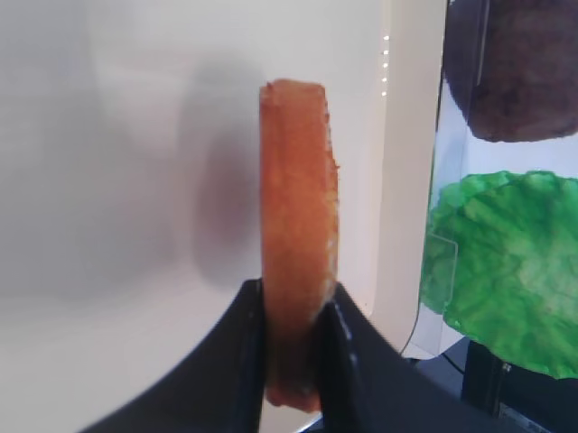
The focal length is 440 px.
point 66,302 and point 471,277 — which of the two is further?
point 471,277

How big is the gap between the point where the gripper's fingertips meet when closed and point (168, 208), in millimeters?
66

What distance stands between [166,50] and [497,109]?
151mm

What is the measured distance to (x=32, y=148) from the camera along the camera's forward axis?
13.1 centimetres

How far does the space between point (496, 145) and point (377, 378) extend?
0.875 ft

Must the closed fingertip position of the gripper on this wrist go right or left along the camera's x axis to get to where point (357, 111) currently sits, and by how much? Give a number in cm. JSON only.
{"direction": "right", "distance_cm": 3.1}

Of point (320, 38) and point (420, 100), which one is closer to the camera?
point (320, 38)

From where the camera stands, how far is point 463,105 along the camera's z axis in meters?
0.226

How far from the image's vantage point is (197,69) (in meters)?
0.155

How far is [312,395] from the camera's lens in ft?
0.349

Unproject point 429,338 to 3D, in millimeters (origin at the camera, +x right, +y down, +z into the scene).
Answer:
(86, 88, 276)

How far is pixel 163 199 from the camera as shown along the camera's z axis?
6.33 inches

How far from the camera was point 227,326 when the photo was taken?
0.091 metres

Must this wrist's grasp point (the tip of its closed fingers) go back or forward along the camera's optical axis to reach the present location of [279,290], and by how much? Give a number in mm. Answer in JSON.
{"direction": "back", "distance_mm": 27}

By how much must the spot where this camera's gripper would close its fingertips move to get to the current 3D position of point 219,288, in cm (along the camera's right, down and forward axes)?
(-3.1, 1.1, 6.7)

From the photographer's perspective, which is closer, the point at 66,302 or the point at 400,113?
the point at 66,302

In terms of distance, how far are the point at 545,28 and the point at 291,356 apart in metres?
0.172

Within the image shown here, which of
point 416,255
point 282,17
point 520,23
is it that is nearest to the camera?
point 282,17

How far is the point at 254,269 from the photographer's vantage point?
0.197 meters

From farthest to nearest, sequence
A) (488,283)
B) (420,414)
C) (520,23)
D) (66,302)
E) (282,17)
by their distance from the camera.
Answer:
(488,283) → (520,23) → (282,17) → (66,302) → (420,414)

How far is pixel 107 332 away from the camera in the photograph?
161 mm

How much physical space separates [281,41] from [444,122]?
11.3cm

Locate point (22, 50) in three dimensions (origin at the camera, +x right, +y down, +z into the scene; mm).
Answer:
(-74, -40, 123)

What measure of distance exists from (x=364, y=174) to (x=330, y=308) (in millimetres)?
136

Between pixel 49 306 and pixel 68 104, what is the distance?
0.066m

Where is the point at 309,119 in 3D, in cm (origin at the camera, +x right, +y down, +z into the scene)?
(0.4, -1.7, 9.9)

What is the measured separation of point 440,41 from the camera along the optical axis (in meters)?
0.201
